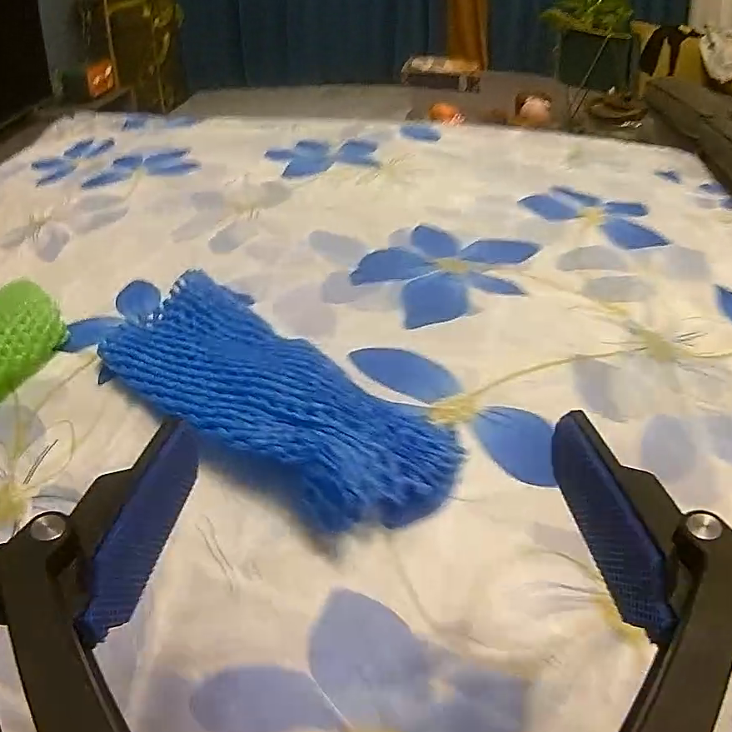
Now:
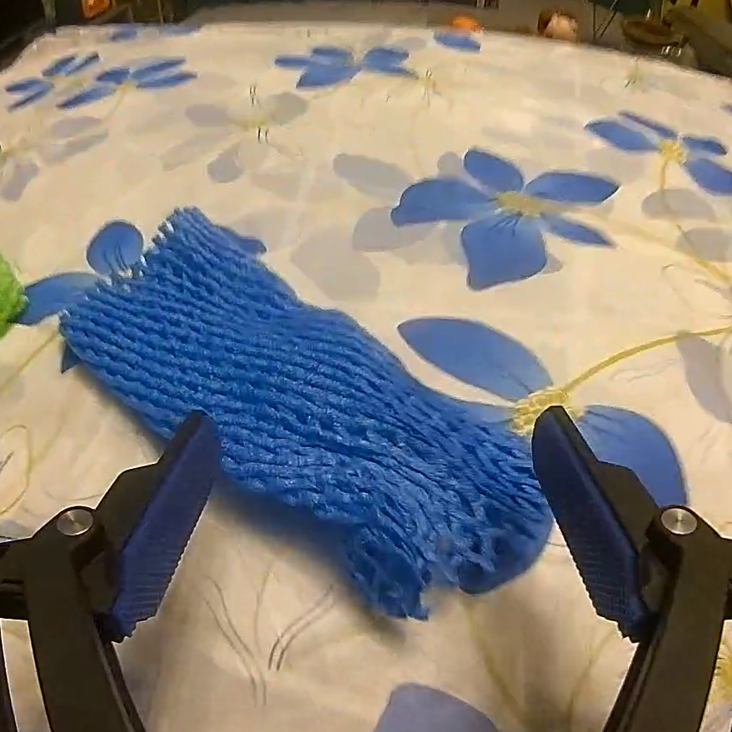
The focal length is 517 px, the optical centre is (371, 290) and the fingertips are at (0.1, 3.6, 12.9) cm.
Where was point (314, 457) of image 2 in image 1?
[280, 427]
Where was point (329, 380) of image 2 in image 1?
[293, 380]
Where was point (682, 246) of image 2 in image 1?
[586, 292]
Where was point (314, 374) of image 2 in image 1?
[283, 377]
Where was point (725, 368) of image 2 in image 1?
[615, 380]
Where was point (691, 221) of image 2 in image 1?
[600, 271]
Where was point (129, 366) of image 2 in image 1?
[153, 375]
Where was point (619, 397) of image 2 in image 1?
[518, 401]
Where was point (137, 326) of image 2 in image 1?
[159, 349]
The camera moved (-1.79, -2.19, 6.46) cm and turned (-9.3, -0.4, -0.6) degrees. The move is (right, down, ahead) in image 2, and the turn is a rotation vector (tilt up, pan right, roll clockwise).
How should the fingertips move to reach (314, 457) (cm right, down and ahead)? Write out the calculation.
Match in image 1: (280, 427)
Lens distortion: small
Corrected for the turn = (280, 427) rotated by (9.3, 0.4, 0.6) degrees = (285, 339)
Shift in y = 339 - 457 = -118 px
Pixels from centre = 339 - 290 = 49 px
Depth = (focal length * move down - pixels from centre * move ahead) / shift = (517 * (-2.19) - 49 * 6.46) / (-118) = (-1132.23 - 316.54) / (-118) = -1448.77 / (-118) = 12.3 cm
Right of the camera = (x - centre x) * depth / focal length = (314 - 371) * 12.3 / 517 = -1.4 cm
Down from the camera = (y - centre y) * depth / focal length = (457 - 290) * 12.3 / 517 = 4.0 cm
Offset = (right, down, depth) - fingertips = (-1.4, 4.0, 12.3) - (0.1, 3.6, 12.9) = (-1.5, 0.4, -0.6) cm
Is that point where the fingertips would close? yes
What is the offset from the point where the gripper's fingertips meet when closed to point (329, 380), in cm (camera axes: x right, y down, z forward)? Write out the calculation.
Match in image 1: (293, 380)
Lens distortion: small
Corrected for the turn = (293, 380) rotated by (9.3, 0.4, 0.6) degrees = (297, 294)
Shift in y = 294 - 380 = -86 px
Pixels from centre = 294 - 290 = 4 px
Depth = (focal length * move down - pixels from centre * move ahead) / shift = (517 * (-2.19) - 4 * 6.46) / (-86) = (-1132.23 - 25.84) / (-86) = -1158.07 / (-86) = 13.5 cm
Right of the camera = (x - centre x) * depth / focal length = (329 - 371) * 13.5 / 517 = -1.1 cm
Down from the camera = (y - centre y) * depth / focal length = (380 - 290) * 13.5 / 517 = 2.4 cm
Offset = (right, down, depth) - fingertips = (-1.1, 2.4, 13.5) - (0.1, 3.6, 12.9) = (-1.2, -1.2, 0.6) cm
Is that point where the fingertips would close? maybe
